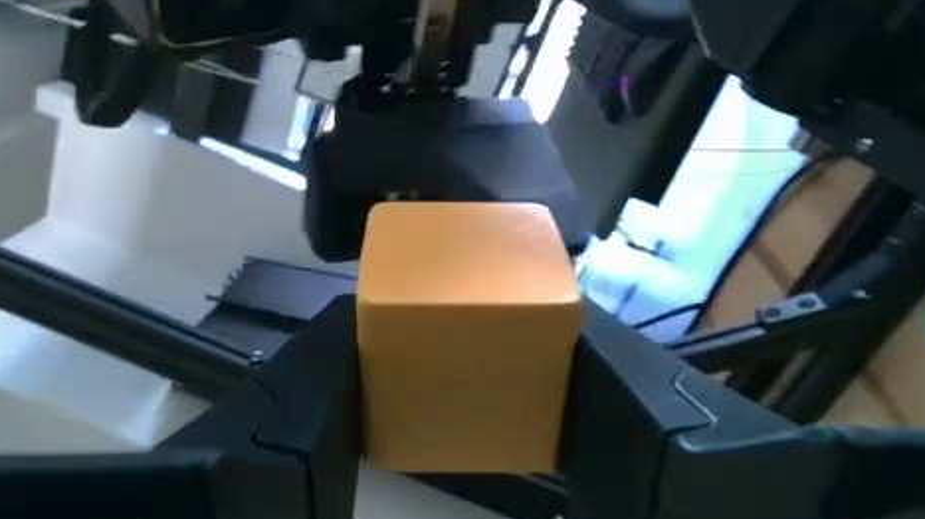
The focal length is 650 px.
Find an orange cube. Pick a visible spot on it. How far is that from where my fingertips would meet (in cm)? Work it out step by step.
Where the fingertips would meet: at (447, 318), depth ~ 10.9 cm
Orange cube: at (464, 333), depth ~ 8.5 cm
Ahead = object depth - fingertip depth = 8.5 - 10.9 = -2.4 cm
Right of the fingertips ~ 0.0 cm
Down from the fingertips ~ -0.2 cm
Straight-line distance = sqrt(ahead**2 + right**2 + down**2) = sqrt((-2.4)**2 + 0.0**2 + (-0.2)**2) = 2.4 cm
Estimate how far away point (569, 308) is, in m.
0.083
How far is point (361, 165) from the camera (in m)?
0.182
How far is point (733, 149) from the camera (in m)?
0.657
